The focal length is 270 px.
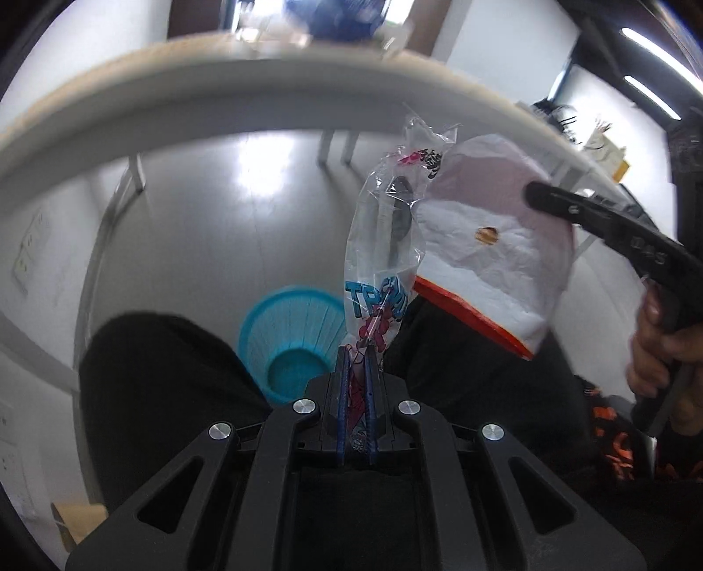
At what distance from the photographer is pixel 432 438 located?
6.3 cm

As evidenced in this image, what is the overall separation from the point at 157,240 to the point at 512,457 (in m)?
1.14

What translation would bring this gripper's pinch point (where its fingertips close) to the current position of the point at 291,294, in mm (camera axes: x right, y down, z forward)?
(-139, -28, 455)

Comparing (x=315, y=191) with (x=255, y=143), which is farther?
(x=255, y=143)

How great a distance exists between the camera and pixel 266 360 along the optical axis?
0.64m

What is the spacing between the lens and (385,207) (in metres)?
0.12

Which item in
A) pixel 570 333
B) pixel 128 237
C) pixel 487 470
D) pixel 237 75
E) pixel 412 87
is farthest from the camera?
pixel 570 333

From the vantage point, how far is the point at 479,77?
1837 millimetres

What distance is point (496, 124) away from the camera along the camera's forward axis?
224 millimetres

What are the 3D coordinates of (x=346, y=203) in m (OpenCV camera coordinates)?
(-0.036, -0.396, 1.176)

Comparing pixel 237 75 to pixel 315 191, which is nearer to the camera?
pixel 237 75

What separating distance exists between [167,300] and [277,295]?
460mm

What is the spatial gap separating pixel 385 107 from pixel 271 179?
1138 mm

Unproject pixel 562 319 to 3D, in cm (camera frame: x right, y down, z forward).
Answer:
(112.3, 14.9, 114.8)

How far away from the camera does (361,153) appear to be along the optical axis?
1.52 metres

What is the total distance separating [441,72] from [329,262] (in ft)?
2.65

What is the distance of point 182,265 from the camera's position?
0.80 meters

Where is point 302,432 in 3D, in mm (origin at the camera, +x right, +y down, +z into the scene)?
(-15, 41, 70)

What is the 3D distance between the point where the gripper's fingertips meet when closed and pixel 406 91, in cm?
19.9

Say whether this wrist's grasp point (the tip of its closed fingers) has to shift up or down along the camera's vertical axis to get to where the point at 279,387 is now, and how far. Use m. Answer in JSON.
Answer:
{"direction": "down", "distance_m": 0.214}

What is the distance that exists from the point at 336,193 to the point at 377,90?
1090mm

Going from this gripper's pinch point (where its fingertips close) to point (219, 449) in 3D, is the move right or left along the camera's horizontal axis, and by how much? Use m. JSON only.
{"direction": "left", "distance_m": 0.036}

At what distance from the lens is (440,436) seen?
63 millimetres

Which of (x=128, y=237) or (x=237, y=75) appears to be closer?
(x=237, y=75)

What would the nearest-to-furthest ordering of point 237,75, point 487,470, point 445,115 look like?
point 487,470, point 237,75, point 445,115

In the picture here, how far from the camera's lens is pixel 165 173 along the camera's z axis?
1055mm

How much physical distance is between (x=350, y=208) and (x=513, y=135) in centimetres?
95.3
